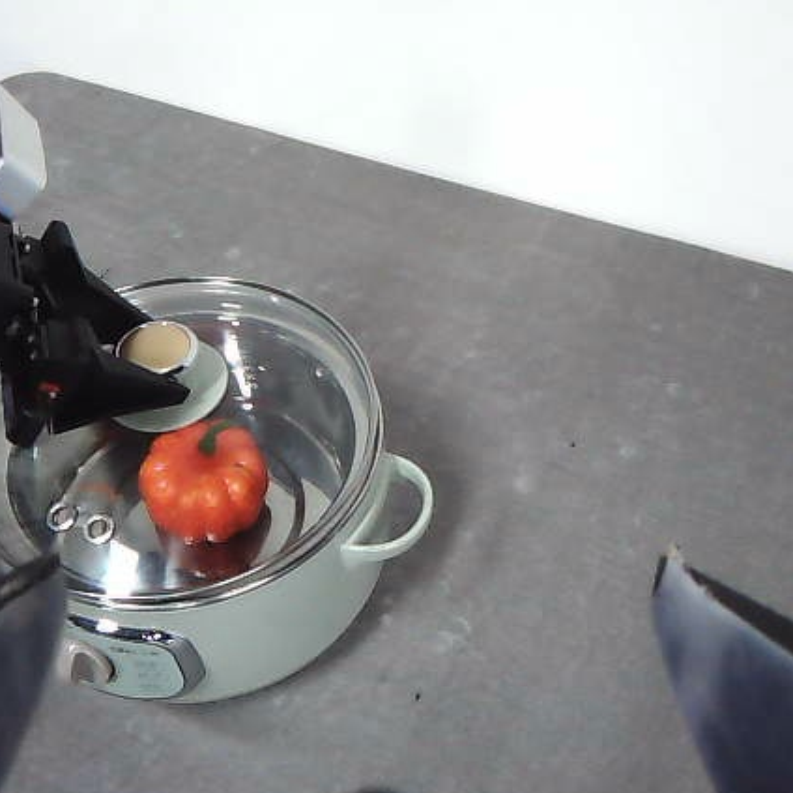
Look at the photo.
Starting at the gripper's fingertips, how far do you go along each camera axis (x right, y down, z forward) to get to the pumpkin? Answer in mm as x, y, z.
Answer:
[-96, 14, 378]
